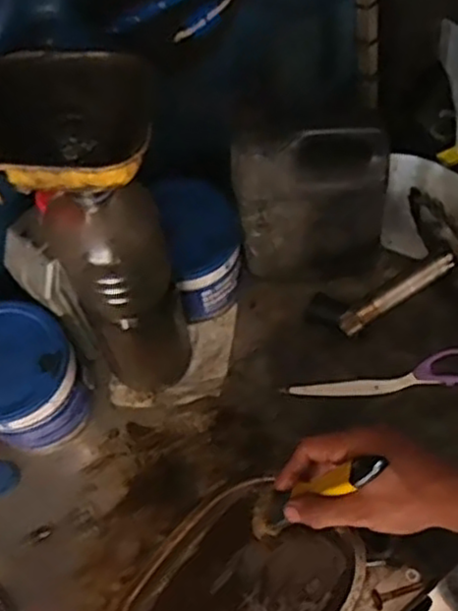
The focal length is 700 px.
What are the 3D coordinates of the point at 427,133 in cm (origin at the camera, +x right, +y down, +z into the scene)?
(20.1, -17.0, 70.7)

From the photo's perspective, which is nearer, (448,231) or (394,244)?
(448,231)

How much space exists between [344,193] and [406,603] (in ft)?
1.15

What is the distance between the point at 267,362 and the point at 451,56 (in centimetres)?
35.0

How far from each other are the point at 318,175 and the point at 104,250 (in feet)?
0.65

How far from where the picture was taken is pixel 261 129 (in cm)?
56.8

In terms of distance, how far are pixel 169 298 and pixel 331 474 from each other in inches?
7.32

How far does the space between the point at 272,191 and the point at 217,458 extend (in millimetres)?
244

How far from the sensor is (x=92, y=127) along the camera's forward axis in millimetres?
453

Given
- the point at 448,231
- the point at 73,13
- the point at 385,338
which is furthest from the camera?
the point at 385,338

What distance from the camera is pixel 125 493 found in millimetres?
630

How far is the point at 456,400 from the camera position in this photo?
62.3 centimetres

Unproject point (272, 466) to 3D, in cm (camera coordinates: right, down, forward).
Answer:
(4.1, 14.9, 62.9)

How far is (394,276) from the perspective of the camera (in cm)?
69.6

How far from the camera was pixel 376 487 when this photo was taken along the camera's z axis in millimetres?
482

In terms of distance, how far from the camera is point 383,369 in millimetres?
649

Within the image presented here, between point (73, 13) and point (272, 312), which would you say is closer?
point (73, 13)

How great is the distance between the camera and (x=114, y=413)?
0.67 m

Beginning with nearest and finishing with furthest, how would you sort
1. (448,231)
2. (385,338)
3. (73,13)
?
1. (73,13)
2. (448,231)
3. (385,338)

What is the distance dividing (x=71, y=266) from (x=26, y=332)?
11.6 cm

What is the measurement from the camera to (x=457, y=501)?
45.9cm

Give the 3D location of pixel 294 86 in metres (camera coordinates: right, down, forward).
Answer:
(0.064, -0.199, 0.675)
